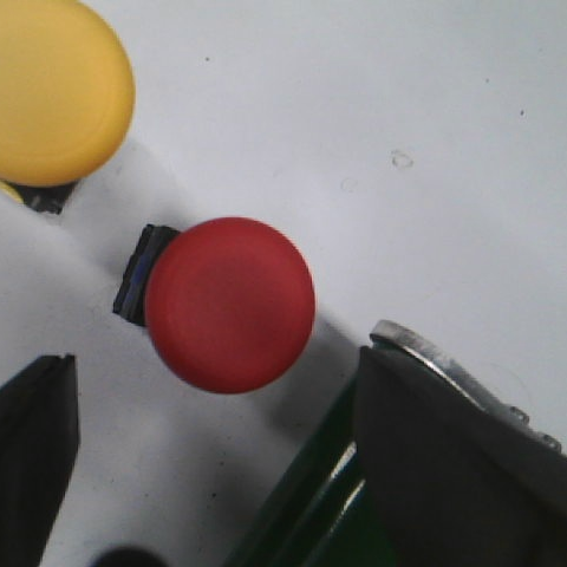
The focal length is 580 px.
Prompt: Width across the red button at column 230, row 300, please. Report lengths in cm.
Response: About 3.8 cm.

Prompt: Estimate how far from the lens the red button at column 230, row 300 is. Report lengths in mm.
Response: 125 mm from the camera.

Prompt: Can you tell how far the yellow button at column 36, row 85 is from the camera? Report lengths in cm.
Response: Looks like 11.4 cm.

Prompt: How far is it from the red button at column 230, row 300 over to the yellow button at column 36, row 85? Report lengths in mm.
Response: Just about 59 mm.

